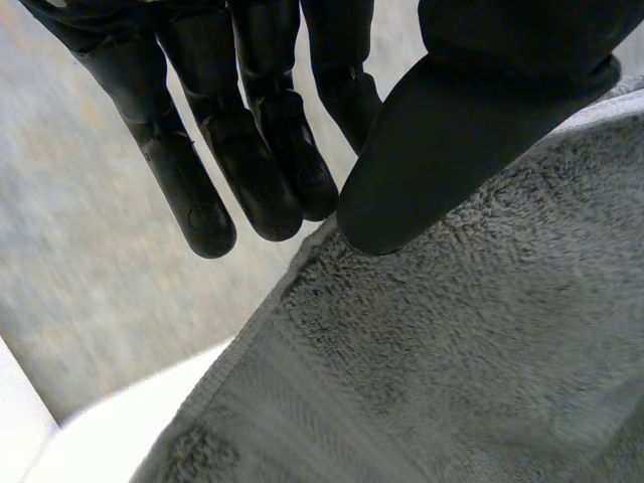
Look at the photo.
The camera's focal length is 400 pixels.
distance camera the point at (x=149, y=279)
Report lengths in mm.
670 millimetres.
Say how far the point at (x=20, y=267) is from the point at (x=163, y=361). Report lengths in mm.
271 millimetres.
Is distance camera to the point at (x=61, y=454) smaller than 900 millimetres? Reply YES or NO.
YES.
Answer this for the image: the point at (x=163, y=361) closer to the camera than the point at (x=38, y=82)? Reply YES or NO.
NO.
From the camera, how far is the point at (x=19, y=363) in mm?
632 millimetres.
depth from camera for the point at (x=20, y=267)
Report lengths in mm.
615 millimetres.
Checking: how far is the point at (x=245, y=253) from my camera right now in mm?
710 millimetres.
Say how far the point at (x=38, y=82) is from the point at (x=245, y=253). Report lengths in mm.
404 millimetres.
